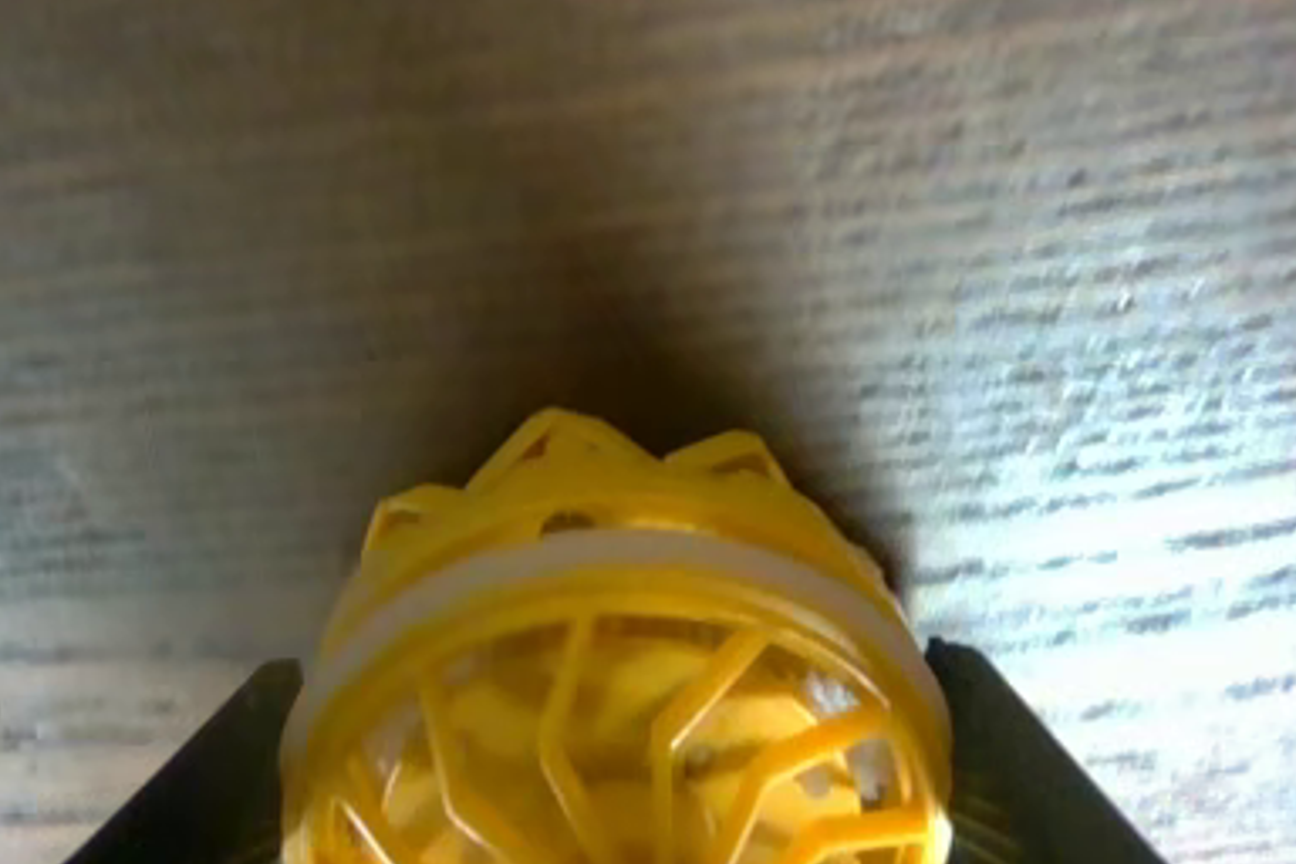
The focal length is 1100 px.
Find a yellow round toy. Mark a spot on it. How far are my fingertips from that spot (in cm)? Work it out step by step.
Where the fingertips would meet: at (565, 718), depth ≈ 9.5 cm
Yellow round toy: at (619, 730), depth ≈ 7.5 cm
Ahead = object depth - fingertip depth = 7.5 - 9.5 = -2.0 cm
Right of the fingertips ≈ 0.4 cm
Down from the fingertips ≈ -0.6 cm
Straight-line distance = sqrt(ahead^2 + right^2 + down^2) = sqrt((-2.0)^2 + 0.4^2 + (-0.6)^2) = 2.1 cm
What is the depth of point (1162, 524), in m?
0.098
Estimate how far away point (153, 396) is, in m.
0.094
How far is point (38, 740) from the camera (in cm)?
10.9
